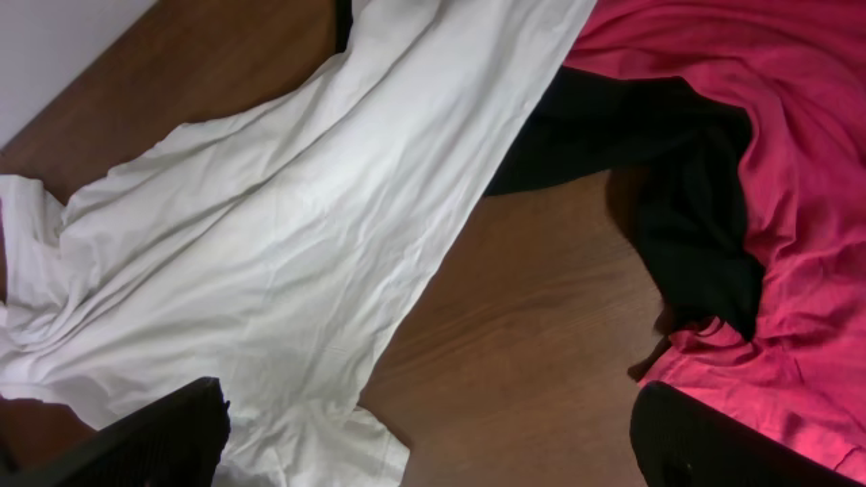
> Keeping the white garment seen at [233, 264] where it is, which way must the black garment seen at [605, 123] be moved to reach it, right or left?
left
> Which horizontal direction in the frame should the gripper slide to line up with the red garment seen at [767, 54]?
right
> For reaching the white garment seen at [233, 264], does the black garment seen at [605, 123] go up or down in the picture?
down
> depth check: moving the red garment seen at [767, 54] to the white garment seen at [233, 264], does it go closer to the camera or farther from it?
farther
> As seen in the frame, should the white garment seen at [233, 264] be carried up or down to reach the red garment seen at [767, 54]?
up
